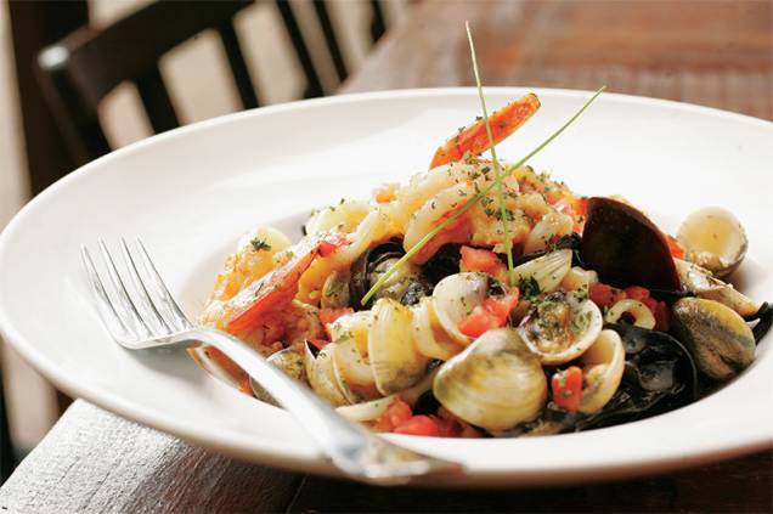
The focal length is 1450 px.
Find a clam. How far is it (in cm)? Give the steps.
Location: (492, 382)
Opposite edges: (433, 388), (545, 378)
Apparent size = sqrt((545 - 433)**2 + (388 - 378)**2) = 112 px
Physical size ~ 3.4 cm
Depth = focal length * physical size / apparent size = 1450 * 3.4 / 112 = 44.0 cm
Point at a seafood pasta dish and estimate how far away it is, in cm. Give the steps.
Location: (491, 299)
Opposite edges: (209, 299), (768, 309)
Apparent size = sqrt((768 - 209)**2 + (309 - 299)**2) = 559 px
Physical size ~ 19.2 cm
Depth = focal length * physical size / apparent size = 1450 * 19.2 / 559 = 49.8 cm
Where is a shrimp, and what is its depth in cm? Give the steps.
Location: (480, 135)
Opposite edges: (429, 165), (539, 100)
Apparent size = sqrt((539 - 429)**2 + (165 - 100)**2) = 128 px
Physical size ~ 4.8 cm
Depth = focal length * physical size / apparent size = 1450 * 4.8 / 128 = 54.4 cm
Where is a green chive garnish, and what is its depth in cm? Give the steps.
Location: (494, 158)
Opposite edges: (467, 22), (513, 284)
Apparent size = sqrt((513 - 467)**2 + (284 - 22)**2) = 266 px
Physical size ~ 8.8 cm
Depth = focal length * physical size / apparent size = 1450 * 8.8 / 266 = 48.0 cm
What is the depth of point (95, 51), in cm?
71.8
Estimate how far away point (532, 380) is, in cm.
44.1
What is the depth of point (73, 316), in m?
0.49
